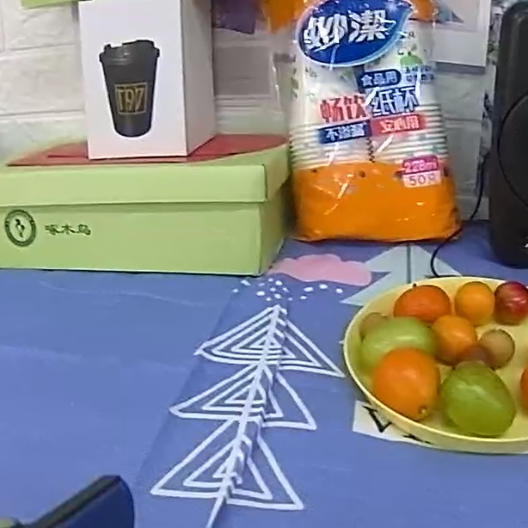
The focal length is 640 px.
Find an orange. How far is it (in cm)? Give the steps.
Location: (406, 379)
Opposite edges: (377, 363), (437, 397)
Apparent size = sqrt((437 - 377)^2 + (397 - 363)^2) = 69 px
True size ≈ 4.1 cm
Depth = focal length * true size / apparent size = 640 * 4.1 / 69 = 38.0 cm
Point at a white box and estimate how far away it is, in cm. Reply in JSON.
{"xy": [148, 42], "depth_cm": 48.5}
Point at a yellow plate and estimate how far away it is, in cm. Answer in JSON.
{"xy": [525, 434], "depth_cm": 37.5}
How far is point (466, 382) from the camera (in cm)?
36.5
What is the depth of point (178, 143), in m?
0.525
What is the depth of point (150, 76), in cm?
50.0
